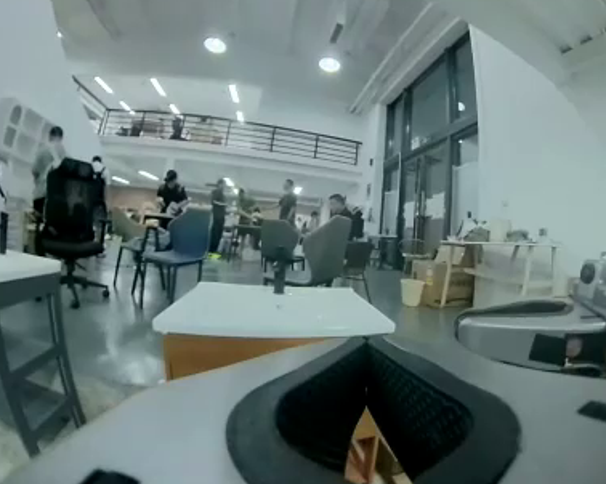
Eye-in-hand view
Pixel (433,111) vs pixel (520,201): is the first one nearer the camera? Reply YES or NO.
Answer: NO
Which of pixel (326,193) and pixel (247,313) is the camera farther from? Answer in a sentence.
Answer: Pixel (326,193) is further.
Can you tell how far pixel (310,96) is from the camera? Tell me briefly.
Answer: 6.10 metres, roughly.
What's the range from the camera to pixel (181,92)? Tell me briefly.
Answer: Depth: 5.97 metres.
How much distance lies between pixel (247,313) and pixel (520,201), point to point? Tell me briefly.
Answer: roughly 2.75 metres
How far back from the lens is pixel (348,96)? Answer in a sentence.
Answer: I'd estimate 6.17 metres.
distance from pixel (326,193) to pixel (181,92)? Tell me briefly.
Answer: Approximately 4.98 metres.
